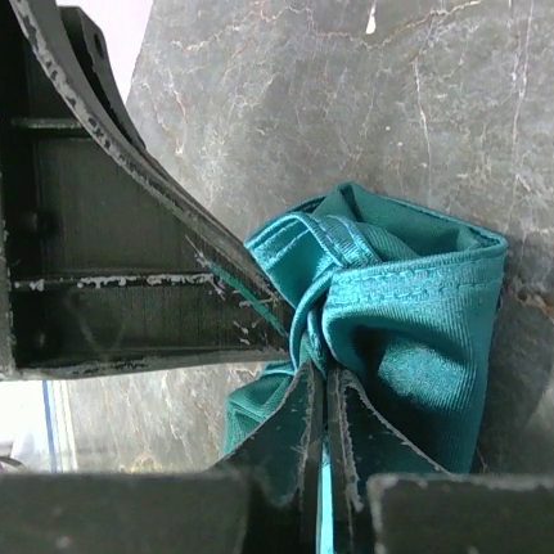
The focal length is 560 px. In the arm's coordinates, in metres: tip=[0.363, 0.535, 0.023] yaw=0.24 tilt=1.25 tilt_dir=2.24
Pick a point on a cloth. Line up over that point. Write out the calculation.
Cloth: pixel (383, 270)
Going straight down, the gripper lands at: (362, 374)
Offset right in the picture ~ 0.039 m
Offset up in the picture ~ 0.019 m
Picture right, in the arm's axes = (cos(yaw), sin(yaw)) = (cos(0.24), sin(0.24)) = (0.971, 0.238)
Picture up, in the arm's axes = (-sin(yaw), cos(yaw)) = (-0.238, 0.971)
Move = offset right * picture right + offset up * picture up = 0.039 * (0.971, 0.238) + 0.019 * (-0.238, 0.971) = (0.033, 0.028) m
New position = tip + move = (0.363, 0.535) + (0.033, 0.028) = (0.396, 0.563) m
Length of the move = sqrt(0.033**2 + 0.028**2) = 0.043 m
Already lined up (within 0.02 m)? 0.043 >= 0.02, so no
